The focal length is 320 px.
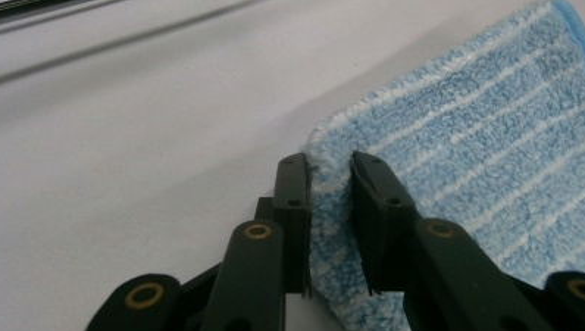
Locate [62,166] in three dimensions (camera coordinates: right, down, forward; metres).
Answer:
(-0.074, 0.000, 0.103)

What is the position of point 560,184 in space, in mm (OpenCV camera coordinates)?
(94, 7, 110)

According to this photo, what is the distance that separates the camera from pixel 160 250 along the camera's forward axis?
3.97 inches

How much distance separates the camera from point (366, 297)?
0.083 m

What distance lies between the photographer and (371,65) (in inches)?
5.83

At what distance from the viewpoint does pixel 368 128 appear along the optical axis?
0.321ft

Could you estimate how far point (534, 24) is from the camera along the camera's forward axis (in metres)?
0.116

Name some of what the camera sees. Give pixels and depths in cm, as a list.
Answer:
- cloth [497, 134]: 10.9 cm

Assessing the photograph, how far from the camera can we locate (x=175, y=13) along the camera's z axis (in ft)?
0.440

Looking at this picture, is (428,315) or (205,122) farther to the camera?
(205,122)

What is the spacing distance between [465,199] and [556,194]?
0.036 metres

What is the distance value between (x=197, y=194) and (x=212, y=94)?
4.0 cm

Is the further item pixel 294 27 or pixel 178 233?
pixel 294 27

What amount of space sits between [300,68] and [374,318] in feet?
0.331

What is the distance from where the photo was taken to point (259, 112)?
12.6cm

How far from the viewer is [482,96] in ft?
0.366

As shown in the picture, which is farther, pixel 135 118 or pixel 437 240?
pixel 135 118

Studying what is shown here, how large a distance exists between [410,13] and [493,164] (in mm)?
102
